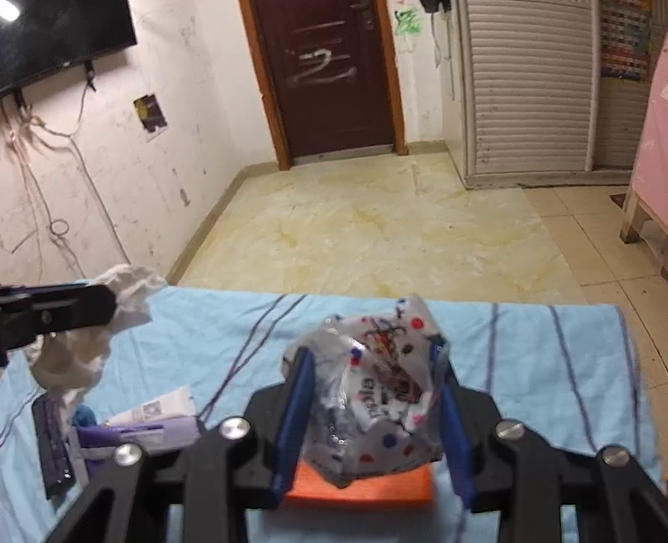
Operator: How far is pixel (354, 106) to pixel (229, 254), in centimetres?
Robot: 126.6 centimetres.
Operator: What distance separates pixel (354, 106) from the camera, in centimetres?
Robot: 223.1 centimetres.
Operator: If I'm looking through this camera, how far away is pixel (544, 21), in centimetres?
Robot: 119.1 centimetres.
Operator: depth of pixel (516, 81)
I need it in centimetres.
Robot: 142.1 centimetres.
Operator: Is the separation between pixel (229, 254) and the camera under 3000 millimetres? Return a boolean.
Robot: True
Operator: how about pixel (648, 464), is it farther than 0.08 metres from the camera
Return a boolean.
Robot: True
